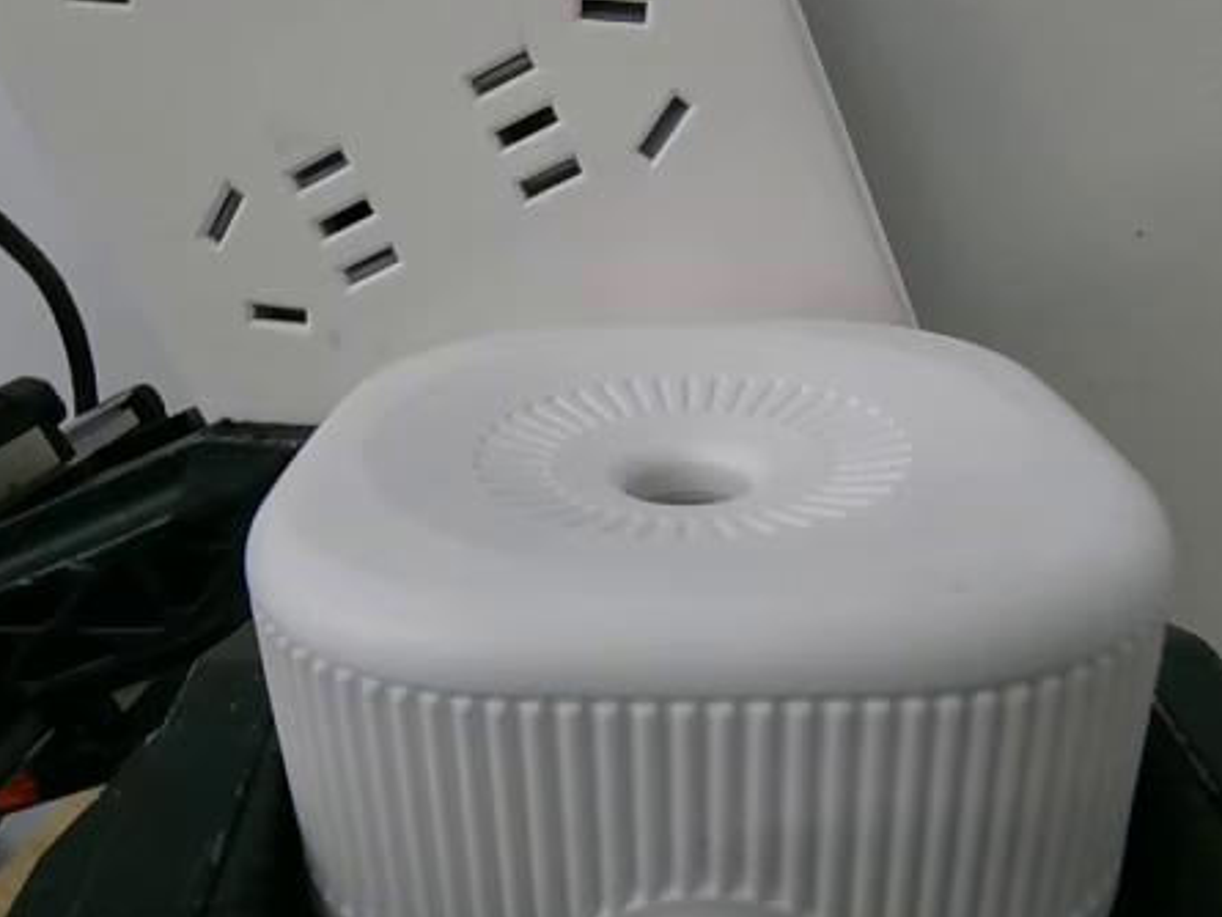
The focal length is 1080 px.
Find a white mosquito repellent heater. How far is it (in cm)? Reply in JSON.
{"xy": [696, 674], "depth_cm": 5.4}
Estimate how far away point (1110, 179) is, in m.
0.18
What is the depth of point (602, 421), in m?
0.08
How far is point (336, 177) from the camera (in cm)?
12.2
